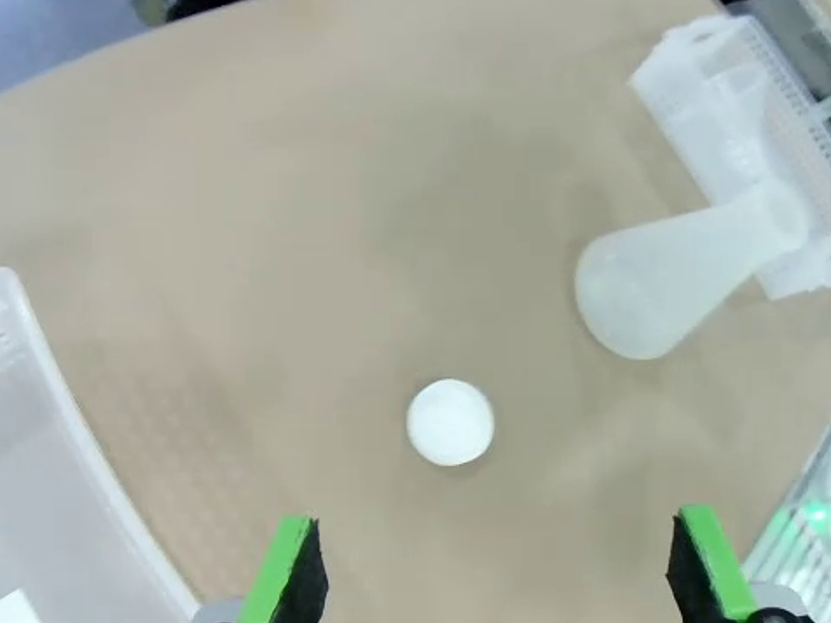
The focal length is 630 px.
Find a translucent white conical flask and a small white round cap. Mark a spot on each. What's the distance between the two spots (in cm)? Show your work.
Translucent white conical flask: at (685, 271), depth: about 41.7 cm
Small white round cap: at (449, 419), depth: about 38.4 cm
Offset in the image plane: about 18.5 cm
Depth offset = 41.7 - 38.4 = 3.3 cm
Total distance = sqrt(offset in the image plane^2 + depth offset^2) = sqrt(18.5^2 + 3.3^2) = 18.8 cm
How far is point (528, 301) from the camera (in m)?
0.449
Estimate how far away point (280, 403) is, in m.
0.343
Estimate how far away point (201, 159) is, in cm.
35.5
